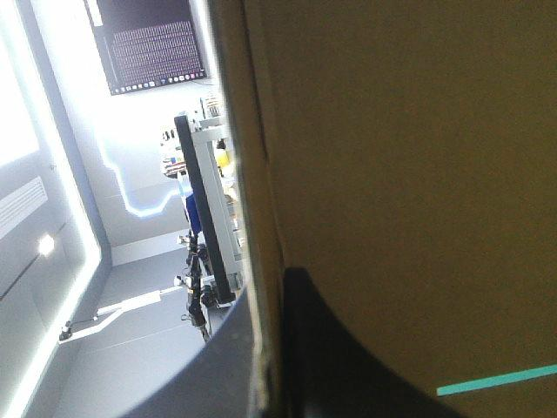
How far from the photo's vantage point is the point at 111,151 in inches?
189.67

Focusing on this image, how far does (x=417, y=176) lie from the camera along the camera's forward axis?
13.9 cm

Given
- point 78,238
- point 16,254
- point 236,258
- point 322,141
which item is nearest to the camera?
point 322,141

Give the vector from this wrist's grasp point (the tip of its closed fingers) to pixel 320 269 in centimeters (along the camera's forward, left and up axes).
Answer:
(2.5, -1.4, 0.4)

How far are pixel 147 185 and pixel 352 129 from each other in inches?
200.74

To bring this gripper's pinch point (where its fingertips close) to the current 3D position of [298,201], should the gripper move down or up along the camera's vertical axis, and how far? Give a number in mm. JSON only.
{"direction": "up", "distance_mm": 27}

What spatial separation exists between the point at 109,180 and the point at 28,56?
146.7cm

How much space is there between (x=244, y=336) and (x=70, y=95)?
5.100m

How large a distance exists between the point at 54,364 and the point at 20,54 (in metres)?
2.819

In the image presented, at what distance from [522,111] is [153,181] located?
5.099 m

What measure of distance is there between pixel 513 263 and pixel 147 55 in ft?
16.431

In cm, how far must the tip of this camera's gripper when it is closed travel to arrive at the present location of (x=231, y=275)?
166.0

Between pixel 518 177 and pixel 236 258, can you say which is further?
pixel 236 258

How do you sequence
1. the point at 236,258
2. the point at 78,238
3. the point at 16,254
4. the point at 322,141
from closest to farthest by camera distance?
the point at 322,141, the point at 236,258, the point at 16,254, the point at 78,238

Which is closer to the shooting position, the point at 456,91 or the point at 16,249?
the point at 456,91

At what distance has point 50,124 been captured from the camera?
4364 mm

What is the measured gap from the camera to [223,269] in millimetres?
1716

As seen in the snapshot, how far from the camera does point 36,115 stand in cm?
423.1

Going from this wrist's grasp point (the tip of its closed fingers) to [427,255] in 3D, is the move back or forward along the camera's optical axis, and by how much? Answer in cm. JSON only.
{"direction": "forward", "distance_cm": 2.8}

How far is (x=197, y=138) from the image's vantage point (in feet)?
5.183

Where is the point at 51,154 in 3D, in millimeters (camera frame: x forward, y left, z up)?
(4344, 2232, 331)

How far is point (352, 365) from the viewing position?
0.237 ft

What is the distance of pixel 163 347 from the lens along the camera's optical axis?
3966 millimetres

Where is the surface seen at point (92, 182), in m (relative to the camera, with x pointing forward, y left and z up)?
(4.830, 2.032, 0.058)

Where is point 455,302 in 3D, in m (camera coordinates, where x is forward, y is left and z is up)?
(0.154, -0.064, -0.041)

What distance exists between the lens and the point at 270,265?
10.2cm
